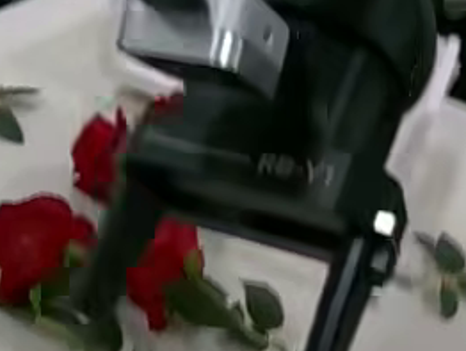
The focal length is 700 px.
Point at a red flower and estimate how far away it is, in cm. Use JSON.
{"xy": [95, 154], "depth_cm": 61.3}
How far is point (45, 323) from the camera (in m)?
0.509
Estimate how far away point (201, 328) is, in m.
0.557
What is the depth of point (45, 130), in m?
0.705
